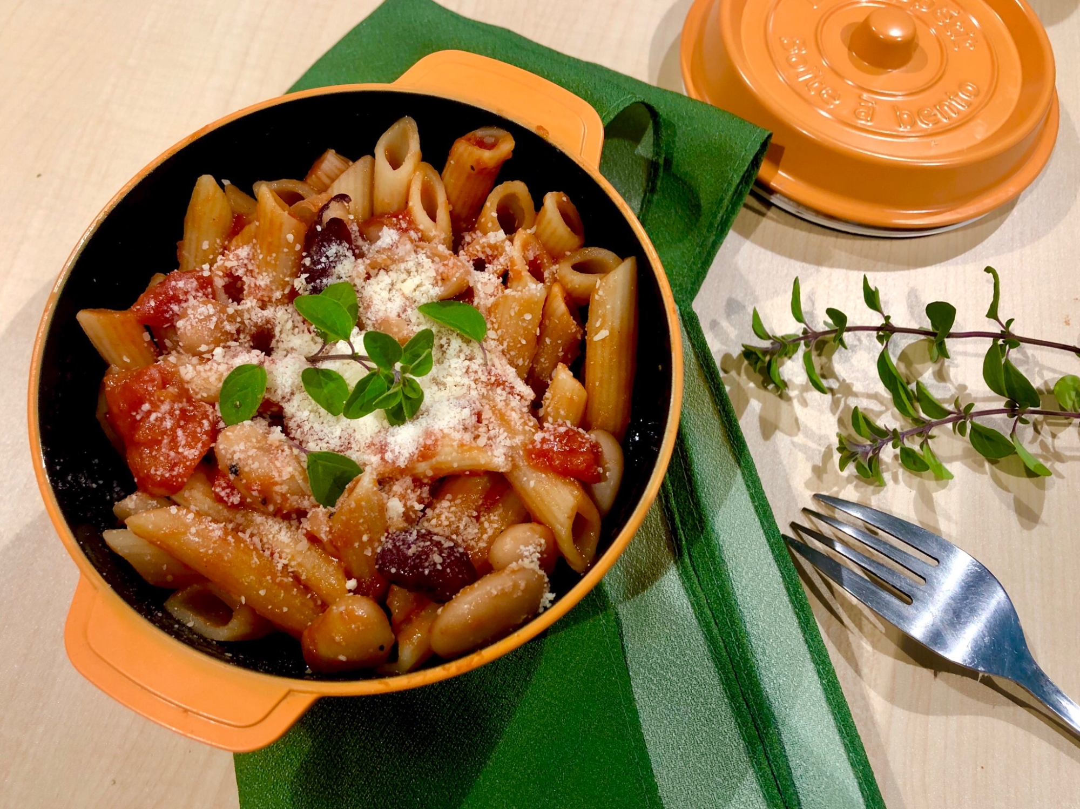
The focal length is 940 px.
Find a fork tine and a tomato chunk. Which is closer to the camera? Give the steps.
Fork tine: at (895, 527), depth ~ 26.2 cm
Tomato chunk: at (159, 425), depth ~ 21.4 cm
Depths: 21.4 < 26.2
Answer: tomato chunk
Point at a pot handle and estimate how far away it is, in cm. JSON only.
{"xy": [174, 677], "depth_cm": 19.9}
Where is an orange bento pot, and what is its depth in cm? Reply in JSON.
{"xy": [218, 677], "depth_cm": 19.8}
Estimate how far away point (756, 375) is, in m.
0.29
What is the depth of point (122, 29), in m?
0.34
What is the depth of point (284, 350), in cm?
22.6
